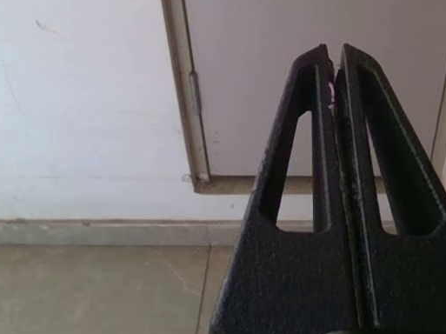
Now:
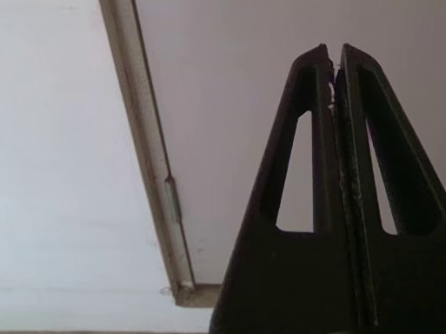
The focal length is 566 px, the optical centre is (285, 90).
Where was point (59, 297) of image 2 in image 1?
[98, 186]
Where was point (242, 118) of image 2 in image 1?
[252, 18]
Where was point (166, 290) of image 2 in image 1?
[187, 177]
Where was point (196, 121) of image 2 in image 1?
[216, 21]
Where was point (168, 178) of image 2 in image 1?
[191, 73]
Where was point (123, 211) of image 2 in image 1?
[155, 101]
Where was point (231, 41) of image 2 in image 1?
out of view
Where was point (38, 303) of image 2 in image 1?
[80, 191]
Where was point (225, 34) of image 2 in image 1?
out of view
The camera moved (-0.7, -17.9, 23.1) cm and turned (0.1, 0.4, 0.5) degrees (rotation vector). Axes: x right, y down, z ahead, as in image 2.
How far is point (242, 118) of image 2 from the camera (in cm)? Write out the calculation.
Match in image 1: (252, 18)
Lens distortion: small
Corrected for the turn = (252, 18) rotated by (-0.1, -0.4, -0.5) degrees = (247, 19)
Disparity in y = 19 - 118 = -99 px
Pixels from centre = 19 - 90 = -71 px
Depth = (focal length * move down - pixels from centre * move ahead) / disparity = (566 * (-17.9) - (-71) * 23.1) / (-99) = (-10131.4 - (-1640.1)) / (-99) = -8491.3 / (-99) = 85.8 cm
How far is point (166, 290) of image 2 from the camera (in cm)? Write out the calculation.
Match in image 1: (187, 177)
Lens distortion: small
Corrected for the turn = (187, 177) rotated by (-0.1, -0.4, -0.5) degrees = (184, 179)
Disparity in y = 179 - 290 = -111 px
Pixels from centre = 179 - 90 = 89 px
Depth = (focal length * move down - pixels from centre * move ahead) / disparity = (566 * (-17.9) - 89 * 23.1) / (-111) = (-10131.4 - 2055.9) / (-111) = -12187.3 / (-111) = 109.8 cm
